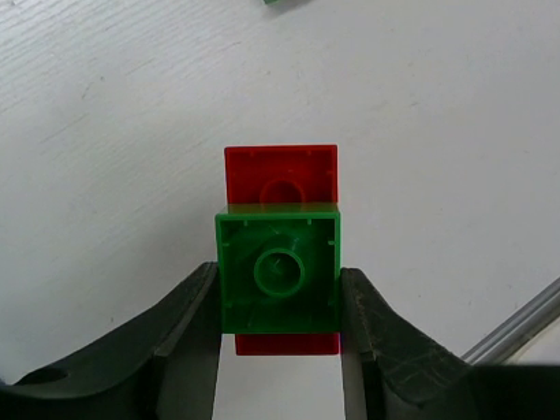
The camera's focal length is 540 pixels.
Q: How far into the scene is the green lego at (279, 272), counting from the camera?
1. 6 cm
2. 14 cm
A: 2. 14 cm
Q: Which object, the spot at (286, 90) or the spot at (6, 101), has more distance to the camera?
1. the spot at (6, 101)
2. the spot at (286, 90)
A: 2. the spot at (286, 90)
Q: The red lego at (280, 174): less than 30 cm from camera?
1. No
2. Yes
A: 2. Yes
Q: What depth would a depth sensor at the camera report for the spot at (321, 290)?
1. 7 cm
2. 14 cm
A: 2. 14 cm
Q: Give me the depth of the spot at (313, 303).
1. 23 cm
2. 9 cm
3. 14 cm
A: 3. 14 cm
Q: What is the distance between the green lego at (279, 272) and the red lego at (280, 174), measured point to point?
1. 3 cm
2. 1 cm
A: 1. 3 cm
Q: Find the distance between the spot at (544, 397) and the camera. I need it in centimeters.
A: 3 cm
